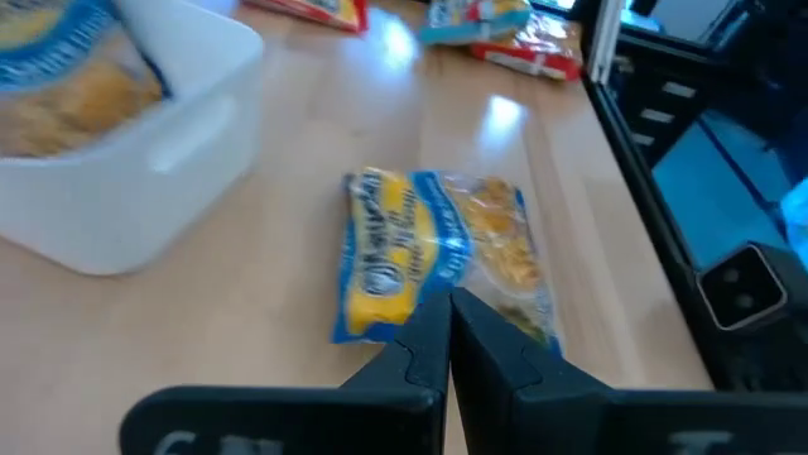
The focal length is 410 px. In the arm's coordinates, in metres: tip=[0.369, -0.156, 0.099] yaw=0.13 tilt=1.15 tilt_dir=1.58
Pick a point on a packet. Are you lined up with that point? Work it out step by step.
Packet: pixel (429, 253)
Spot straight below the gripper: (369, 436)
Error right in the image: about 0.019 m
Error up in the image: about 0.079 m
Image right, in the arm's axes = (cos(yaw), sin(yaw)) = (cos(0.13), sin(0.13)) = (0.992, 0.130)
Image up, in the arm's axes = (-sin(yaw), cos(yaw)) = (-0.130, 0.992)
Move = error right * image right + error up * image up = 0.019 * (0.992, 0.130) + 0.079 * (-0.130, 0.992) = (0.009, 0.081) m
New position = tip + move = (0.369, -0.156) + (0.009, 0.081) = (0.378, -0.075) m
Length of the move = sqrt(0.009^2 + 0.081^2) = 0.081 m
Lined up (within 0.02 m)? 0.081 >= 0.02, so no
